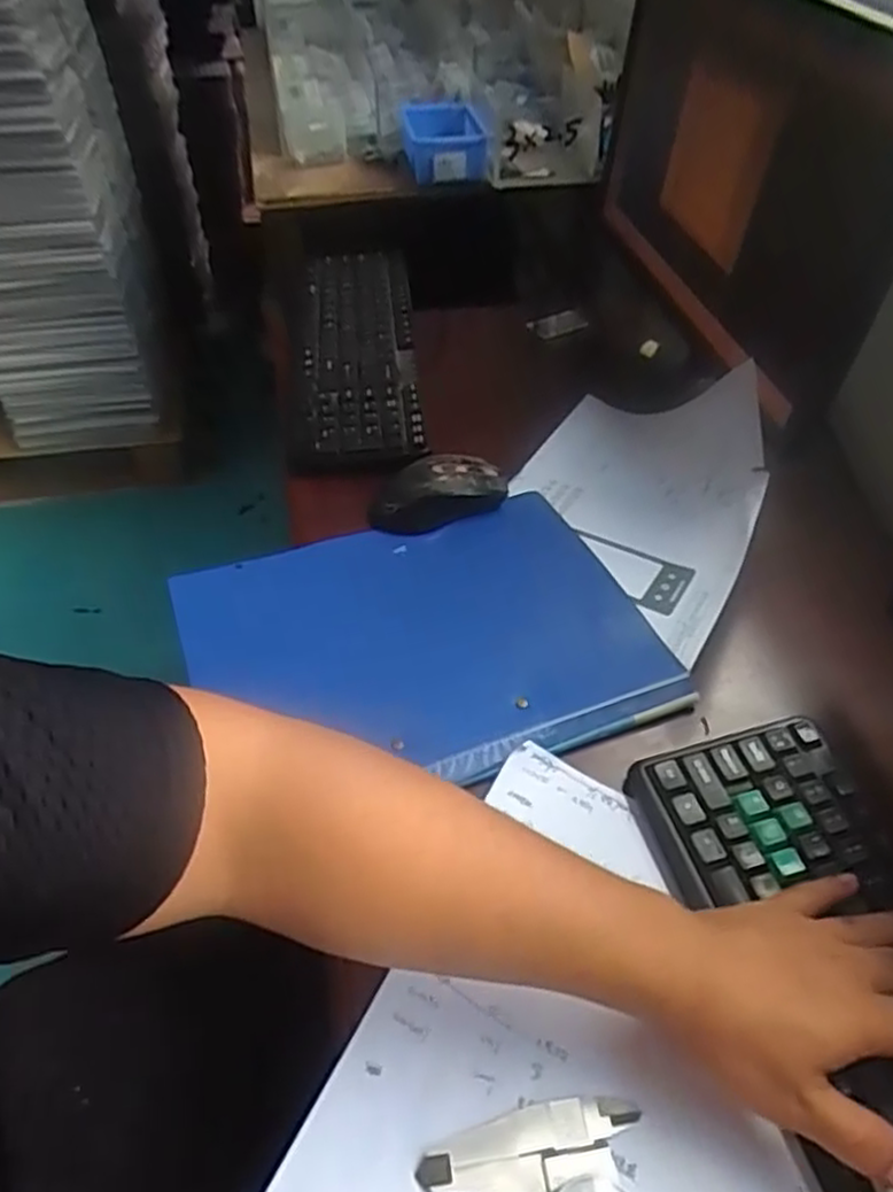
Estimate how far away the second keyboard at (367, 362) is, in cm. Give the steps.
Endpoints: (338, 254), (358, 470)
Physical size: about 21.7 cm
Apparent size = sqrt((358 - 338)^2 + (470 - 254)^2) = 217 px
Focal length: about 810 px
Distance from the camera = focal length * physical size / apparent size = 810 * 21.7 / 217 = 81.0 cm
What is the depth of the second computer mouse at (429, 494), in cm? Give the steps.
Endpoints: (368, 519), (500, 472)
Physical size: about 11.6 cm
Apparent size = sqrt((500 - 368)^2 + (519 - 472)^2) = 140 px
Distance from the camera = focal length * physical size / apparent size = 810 * 11.6 / 140 = 67.1 cm
